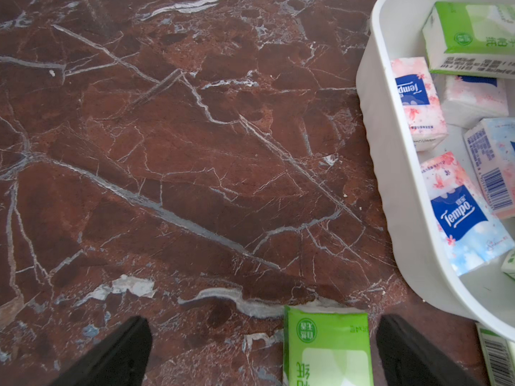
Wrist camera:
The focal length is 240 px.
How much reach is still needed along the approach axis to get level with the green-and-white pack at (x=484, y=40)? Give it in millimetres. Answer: Estimated 148 mm.
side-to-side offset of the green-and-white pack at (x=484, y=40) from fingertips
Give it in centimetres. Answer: My estimate is 16.8 cm to the right.
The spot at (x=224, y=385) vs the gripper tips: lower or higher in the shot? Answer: The spot at (x=224, y=385) is lower in the shot.
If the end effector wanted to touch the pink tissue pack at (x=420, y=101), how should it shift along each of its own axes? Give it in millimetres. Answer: Move the gripper 128 mm to the right, 61 mm up and 143 mm forward.
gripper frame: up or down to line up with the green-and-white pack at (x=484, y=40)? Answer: Shift up.
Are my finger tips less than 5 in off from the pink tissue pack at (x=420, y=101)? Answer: No.
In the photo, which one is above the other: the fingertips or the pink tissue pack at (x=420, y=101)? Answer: In the photo, the pink tissue pack at (x=420, y=101) is above the fingertips.
